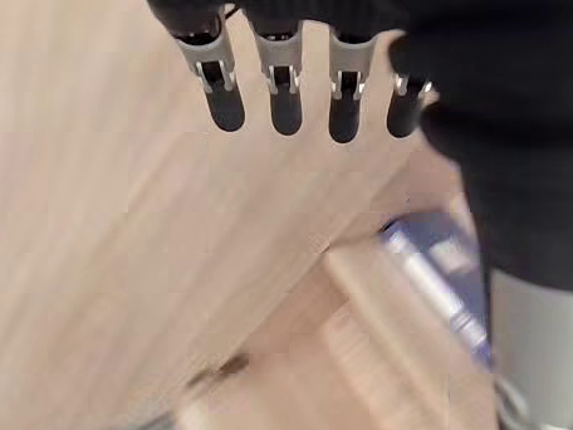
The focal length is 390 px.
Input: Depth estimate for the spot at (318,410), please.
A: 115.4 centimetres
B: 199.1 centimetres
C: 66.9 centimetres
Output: C
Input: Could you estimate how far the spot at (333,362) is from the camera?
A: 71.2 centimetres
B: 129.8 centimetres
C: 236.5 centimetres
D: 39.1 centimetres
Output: A
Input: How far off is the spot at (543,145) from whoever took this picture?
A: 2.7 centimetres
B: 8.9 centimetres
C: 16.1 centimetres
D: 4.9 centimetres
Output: D
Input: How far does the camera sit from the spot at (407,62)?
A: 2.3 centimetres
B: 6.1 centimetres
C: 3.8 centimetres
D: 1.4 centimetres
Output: B
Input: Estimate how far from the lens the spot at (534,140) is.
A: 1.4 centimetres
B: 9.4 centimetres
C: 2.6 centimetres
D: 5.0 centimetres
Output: D
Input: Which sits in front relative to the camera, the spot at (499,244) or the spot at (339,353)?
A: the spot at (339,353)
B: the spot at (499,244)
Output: B
